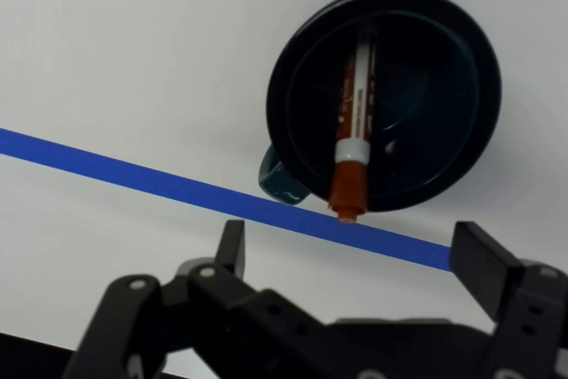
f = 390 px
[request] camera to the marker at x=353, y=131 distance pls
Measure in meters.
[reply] It's 0.192 m away.
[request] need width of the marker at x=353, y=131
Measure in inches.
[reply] I'd say 0.7 in.
